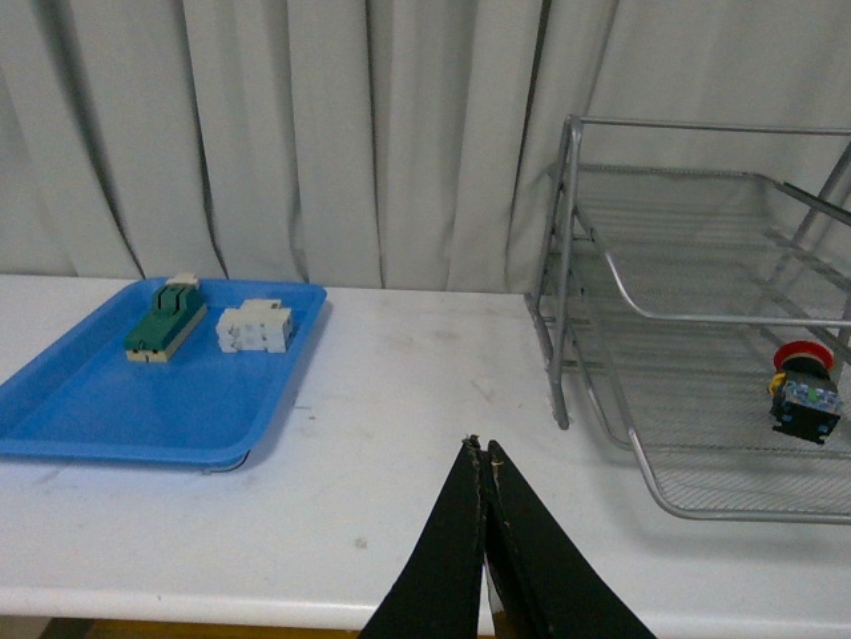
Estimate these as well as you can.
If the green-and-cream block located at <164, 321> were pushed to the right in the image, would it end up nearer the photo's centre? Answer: yes
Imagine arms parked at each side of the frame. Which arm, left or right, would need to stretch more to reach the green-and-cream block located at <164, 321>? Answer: right
